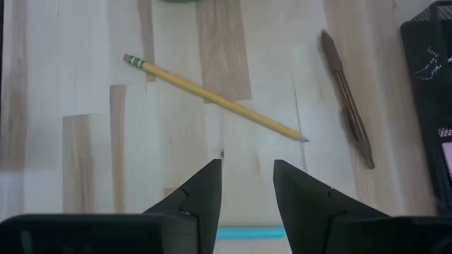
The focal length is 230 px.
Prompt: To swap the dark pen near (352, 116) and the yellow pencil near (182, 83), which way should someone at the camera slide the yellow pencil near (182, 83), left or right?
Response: right

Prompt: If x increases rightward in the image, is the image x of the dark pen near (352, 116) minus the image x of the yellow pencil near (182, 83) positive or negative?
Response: positive

